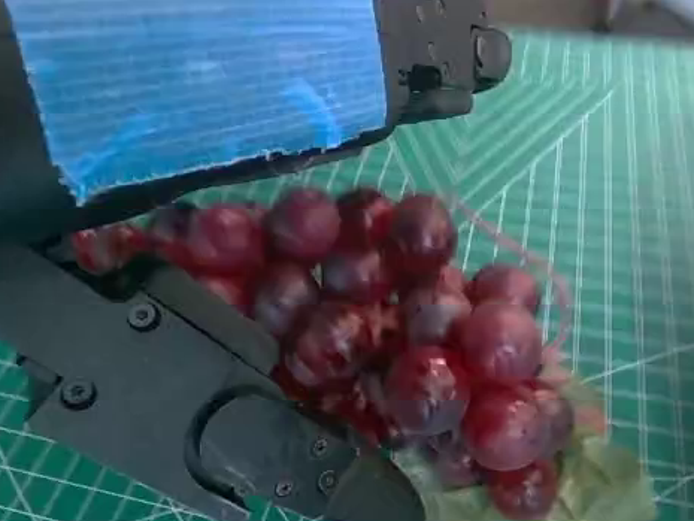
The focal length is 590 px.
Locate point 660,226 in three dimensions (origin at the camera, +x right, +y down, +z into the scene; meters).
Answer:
(0.117, -0.013, 0.209)

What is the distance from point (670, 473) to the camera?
150mm

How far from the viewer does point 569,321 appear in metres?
0.18

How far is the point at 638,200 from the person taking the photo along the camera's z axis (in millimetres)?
218

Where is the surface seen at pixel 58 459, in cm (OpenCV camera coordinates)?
(-7.7, 5.4, 16.4)

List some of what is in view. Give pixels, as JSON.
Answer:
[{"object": "grapes", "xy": [414, 332]}]

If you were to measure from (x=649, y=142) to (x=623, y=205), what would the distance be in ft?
0.14

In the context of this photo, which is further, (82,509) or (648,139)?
(648,139)

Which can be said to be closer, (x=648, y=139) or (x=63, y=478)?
(x=63, y=478)

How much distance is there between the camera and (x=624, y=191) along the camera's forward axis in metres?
0.22

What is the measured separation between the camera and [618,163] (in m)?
0.23

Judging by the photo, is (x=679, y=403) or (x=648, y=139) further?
(x=648, y=139)

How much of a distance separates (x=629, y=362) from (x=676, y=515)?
46 millimetres

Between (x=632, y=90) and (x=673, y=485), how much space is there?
190 mm

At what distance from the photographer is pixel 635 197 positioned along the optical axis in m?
0.22

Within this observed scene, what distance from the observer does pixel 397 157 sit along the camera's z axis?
24.1 centimetres

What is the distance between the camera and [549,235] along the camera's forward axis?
20.9cm

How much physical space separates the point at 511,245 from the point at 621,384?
6.1 centimetres
